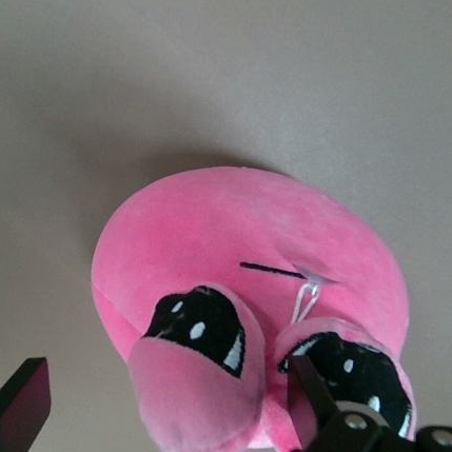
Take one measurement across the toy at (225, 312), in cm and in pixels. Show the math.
Physical size ~ 20.0 cm
Opposite edges: (104, 325), (405, 295)
Size in the image = sqrt((405 - 104)**2 + (325 - 295)**2) = 302 px
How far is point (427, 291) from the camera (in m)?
0.31
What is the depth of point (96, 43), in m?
0.28
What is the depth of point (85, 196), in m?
0.30
